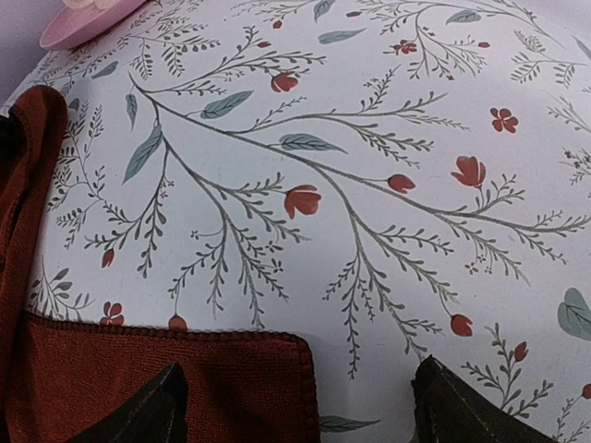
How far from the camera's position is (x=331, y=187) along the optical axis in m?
0.13

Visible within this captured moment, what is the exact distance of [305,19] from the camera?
183 mm

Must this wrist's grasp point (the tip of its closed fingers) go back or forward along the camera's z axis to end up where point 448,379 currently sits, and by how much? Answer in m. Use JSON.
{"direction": "back", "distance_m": 0.020}

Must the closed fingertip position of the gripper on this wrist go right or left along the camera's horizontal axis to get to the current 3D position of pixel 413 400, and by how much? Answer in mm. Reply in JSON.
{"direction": "right", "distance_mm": 39}

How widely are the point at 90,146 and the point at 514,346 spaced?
255 mm

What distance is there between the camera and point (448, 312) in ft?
0.34

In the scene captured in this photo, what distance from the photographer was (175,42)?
0.667 ft

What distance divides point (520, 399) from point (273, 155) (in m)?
0.15

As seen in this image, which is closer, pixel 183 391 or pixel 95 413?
pixel 183 391

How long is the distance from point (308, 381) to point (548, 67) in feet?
0.70

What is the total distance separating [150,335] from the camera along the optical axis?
0.12 metres

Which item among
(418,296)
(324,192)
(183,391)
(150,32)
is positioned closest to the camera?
(183,391)

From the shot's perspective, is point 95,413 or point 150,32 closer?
point 95,413

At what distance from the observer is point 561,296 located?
3.65 inches

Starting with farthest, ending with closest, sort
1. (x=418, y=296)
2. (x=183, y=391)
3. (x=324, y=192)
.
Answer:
(x=324, y=192) > (x=418, y=296) > (x=183, y=391)

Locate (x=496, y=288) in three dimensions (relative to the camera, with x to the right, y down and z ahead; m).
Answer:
(0.075, 0.026, 0.101)

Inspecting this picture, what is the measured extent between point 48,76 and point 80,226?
25.1 cm

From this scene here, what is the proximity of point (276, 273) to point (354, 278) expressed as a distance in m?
0.03

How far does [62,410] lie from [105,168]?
0.14 m

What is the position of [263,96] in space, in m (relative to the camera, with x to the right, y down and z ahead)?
(-0.018, -0.066, 0.159)

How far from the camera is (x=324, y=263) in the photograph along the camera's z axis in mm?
119

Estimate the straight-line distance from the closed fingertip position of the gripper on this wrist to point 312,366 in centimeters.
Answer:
1.1

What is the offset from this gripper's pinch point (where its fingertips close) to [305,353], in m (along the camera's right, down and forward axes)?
(0.002, -0.005, 0.012)

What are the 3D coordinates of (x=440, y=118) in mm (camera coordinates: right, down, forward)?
(68, -48, 134)

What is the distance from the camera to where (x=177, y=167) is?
0.15 meters

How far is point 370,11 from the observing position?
17.6cm
